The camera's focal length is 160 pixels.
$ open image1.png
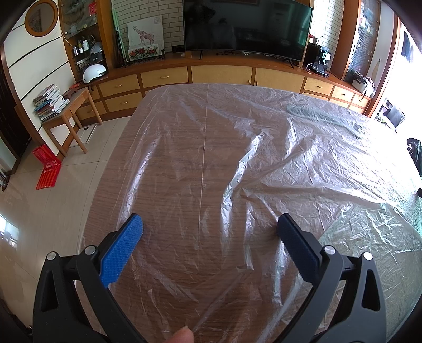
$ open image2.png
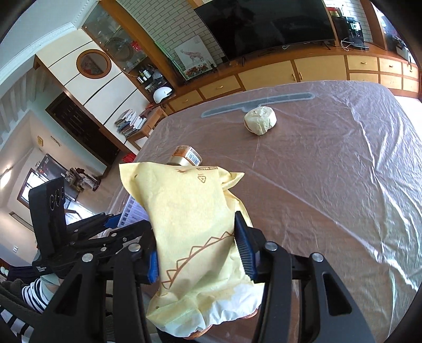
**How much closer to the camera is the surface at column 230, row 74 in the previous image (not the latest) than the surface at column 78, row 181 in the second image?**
204.6 cm

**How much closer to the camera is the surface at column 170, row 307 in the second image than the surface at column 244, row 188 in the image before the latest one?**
4.4 cm

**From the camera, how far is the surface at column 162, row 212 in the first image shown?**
11.5 cm

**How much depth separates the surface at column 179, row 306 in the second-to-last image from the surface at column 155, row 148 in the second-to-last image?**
7.7 cm

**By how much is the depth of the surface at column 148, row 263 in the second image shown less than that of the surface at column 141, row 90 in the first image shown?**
124.9 cm

